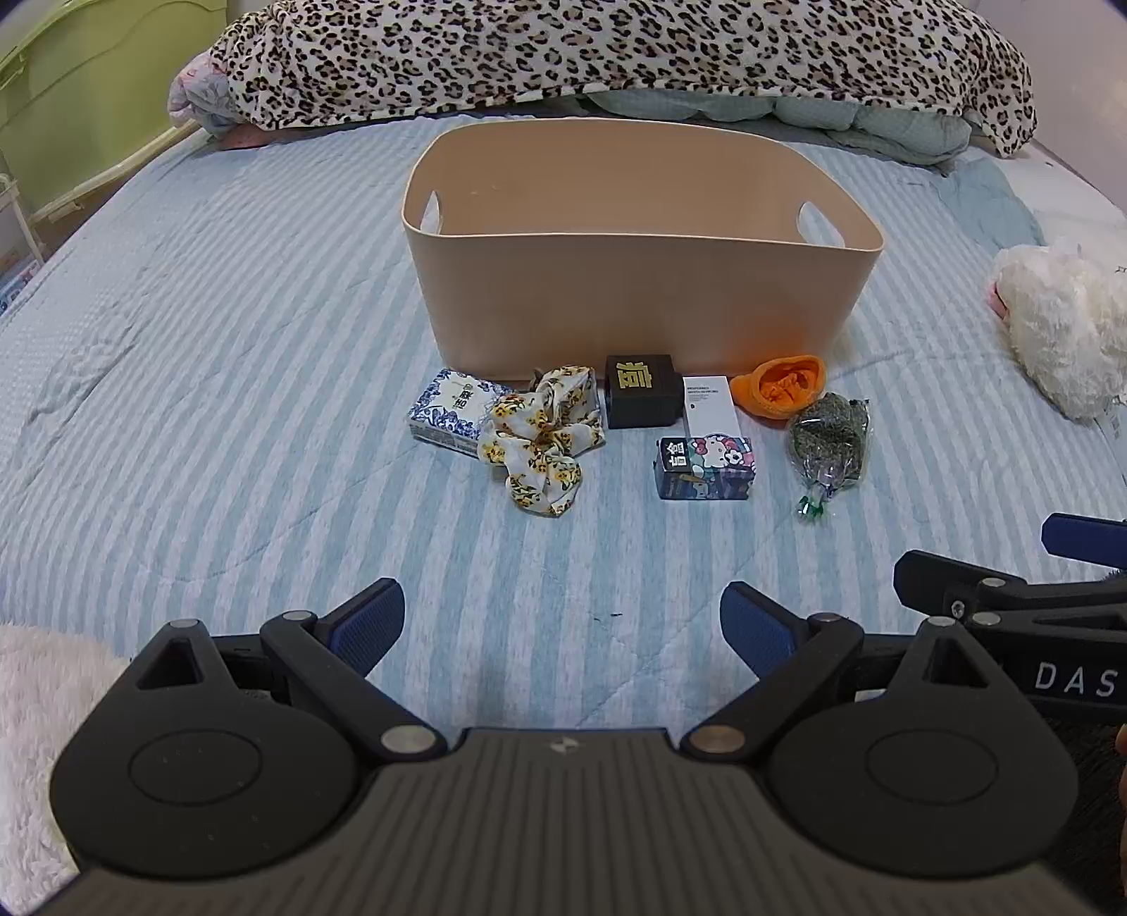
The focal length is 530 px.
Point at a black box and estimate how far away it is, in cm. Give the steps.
Pixel: (643, 386)
Endpoints: (605, 392), (683, 390)
Span in pixels = sqrt((683 - 605)^2 + (392 - 390)^2) = 78 px
True span ≈ 4.5 cm
Depth = focal length * true span / span in pixels = 530 * 4.5 / 78 = 30.6 cm
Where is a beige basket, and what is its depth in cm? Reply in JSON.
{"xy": [581, 239], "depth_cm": 23.8}
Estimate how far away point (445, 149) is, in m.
0.34
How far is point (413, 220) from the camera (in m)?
0.27
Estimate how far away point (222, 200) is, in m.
0.54
